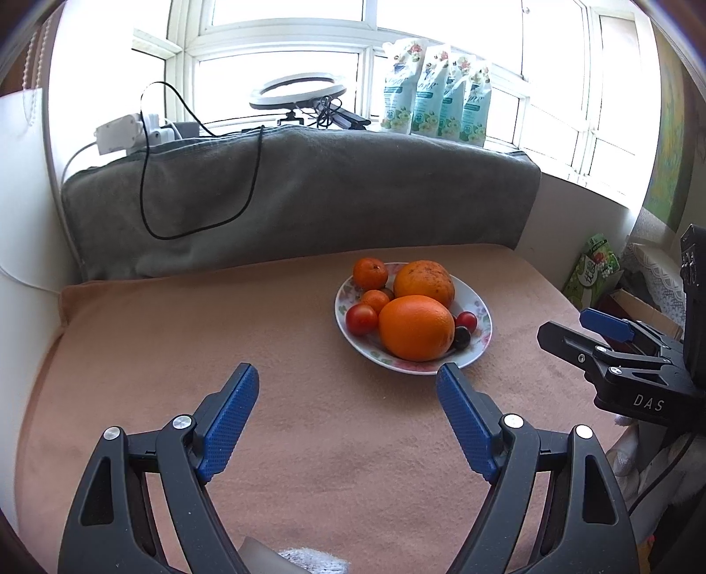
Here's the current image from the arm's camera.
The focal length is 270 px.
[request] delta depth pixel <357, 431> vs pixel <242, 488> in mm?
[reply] 50
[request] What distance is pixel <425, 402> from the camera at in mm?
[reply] 228
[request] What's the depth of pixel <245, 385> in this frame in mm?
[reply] 98
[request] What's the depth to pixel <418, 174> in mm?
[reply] 346
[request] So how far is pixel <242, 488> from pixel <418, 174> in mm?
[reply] 410
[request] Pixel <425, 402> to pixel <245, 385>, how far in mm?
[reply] 183
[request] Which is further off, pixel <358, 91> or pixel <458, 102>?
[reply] pixel <358, 91>
